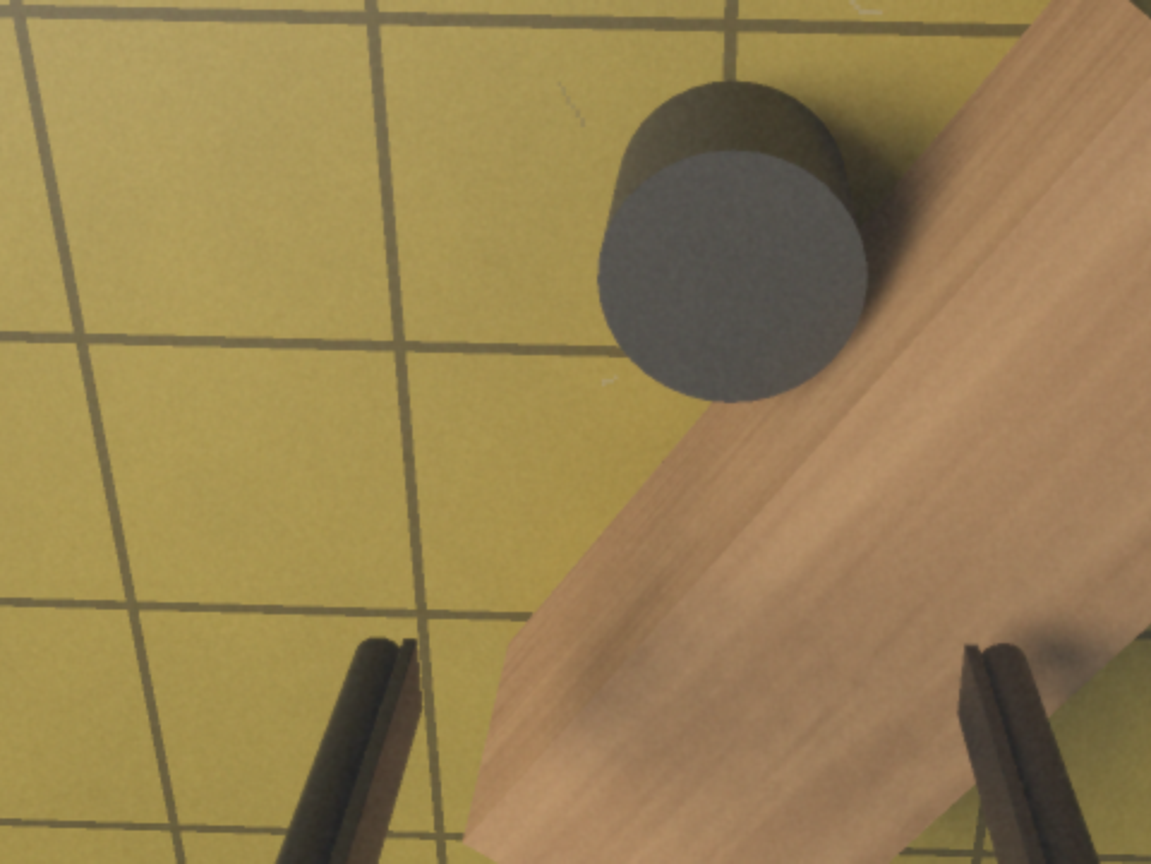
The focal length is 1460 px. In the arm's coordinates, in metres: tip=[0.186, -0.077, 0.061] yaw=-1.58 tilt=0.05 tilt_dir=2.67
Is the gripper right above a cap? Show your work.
Cap: pixel (732, 246)
Where the gripper would land: (691, 631)
Gap right in the picture: about 0.004 m
Gap up in the picture: about 0.043 m
Picture right, in the arm's axes = (cos(yaw), sin(yaw)) = (cos(-1.58), sin(-1.58)) = (-0.009, -1.000)
Picture up, in the arm's axes = (-sin(yaw), cos(yaw)) = (1.000, -0.009)
Move = gap right * picture right + gap up * picture up = 0.004 * (-0.009, -1.000) + 0.043 * (1.000, -0.009) = (0.043, -0.004) m
New position = tip + move = (0.186, -0.077) + (0.043, -0.004) = (0.229, -0.081) m
Length of the move = sqrt(0.043^2 + (-0.004)^2) = 0.043 m
Lined up (within 0.02 m)? 0.043 >= 0.02, so no
